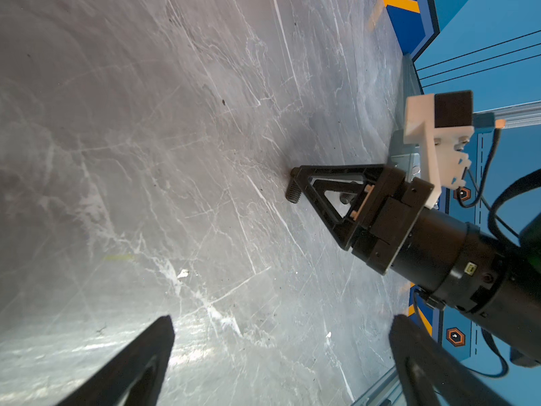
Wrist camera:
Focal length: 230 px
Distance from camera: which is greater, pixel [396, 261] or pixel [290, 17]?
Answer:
Pixel [290, 17]
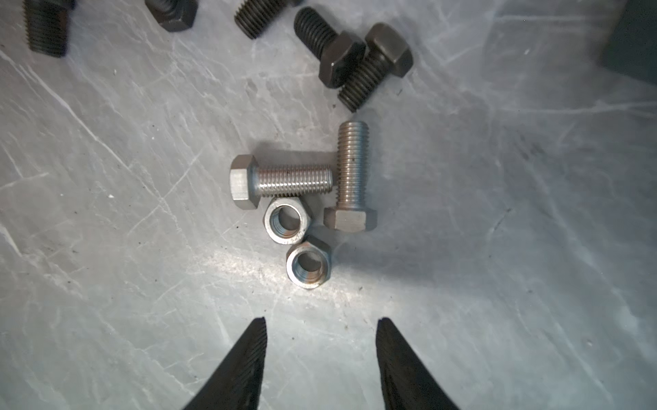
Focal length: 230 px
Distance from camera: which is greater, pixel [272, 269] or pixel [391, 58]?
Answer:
Pixel [272, 269]
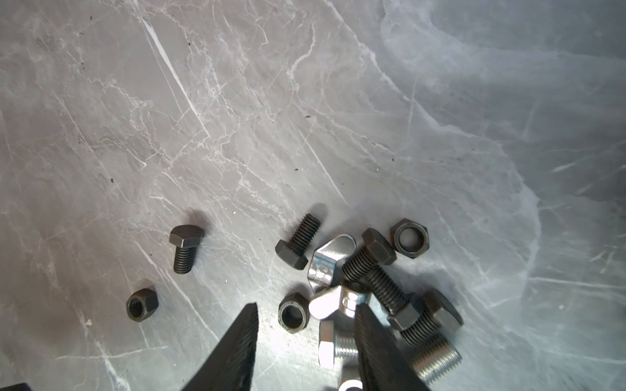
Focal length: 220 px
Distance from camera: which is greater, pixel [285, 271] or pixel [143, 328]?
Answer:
Pixel [143, 328]
